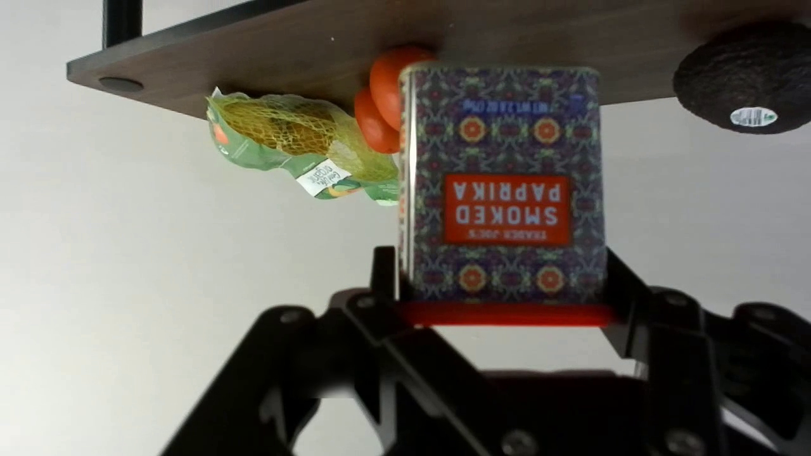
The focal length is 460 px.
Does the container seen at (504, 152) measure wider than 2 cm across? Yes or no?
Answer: yes
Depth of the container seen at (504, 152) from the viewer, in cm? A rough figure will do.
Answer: 14 cm
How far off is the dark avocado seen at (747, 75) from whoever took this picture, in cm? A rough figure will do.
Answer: 28 cm
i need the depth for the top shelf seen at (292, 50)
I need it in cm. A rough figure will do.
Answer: 34 cm
